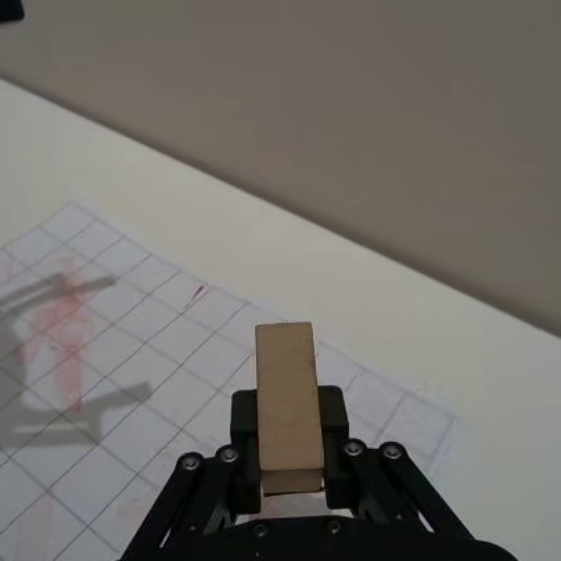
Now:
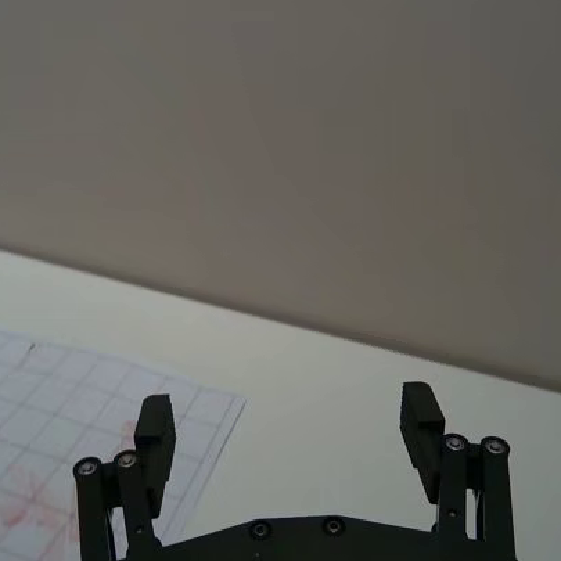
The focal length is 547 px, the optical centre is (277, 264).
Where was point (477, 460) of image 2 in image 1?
on the gripper
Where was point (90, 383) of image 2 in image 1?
hidden
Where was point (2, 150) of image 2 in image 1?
[196, 32]
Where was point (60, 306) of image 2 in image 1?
[238, 241]
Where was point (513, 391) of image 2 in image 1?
out of view
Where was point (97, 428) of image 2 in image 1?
hidden
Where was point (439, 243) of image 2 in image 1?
out of view
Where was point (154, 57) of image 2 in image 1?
out of view
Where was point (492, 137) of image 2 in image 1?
out of view
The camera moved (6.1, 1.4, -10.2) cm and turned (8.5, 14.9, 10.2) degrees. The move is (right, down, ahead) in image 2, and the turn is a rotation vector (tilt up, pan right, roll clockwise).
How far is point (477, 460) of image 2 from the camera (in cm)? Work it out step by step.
Match in image 1: it moves with the camera, so can't triangulate
Depth by eye ≈ 15.0 cm
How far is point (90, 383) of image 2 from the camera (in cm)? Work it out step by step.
Match in image 1: hidden, so can't triangulate
Depth by eye ≈ 36.8 cm
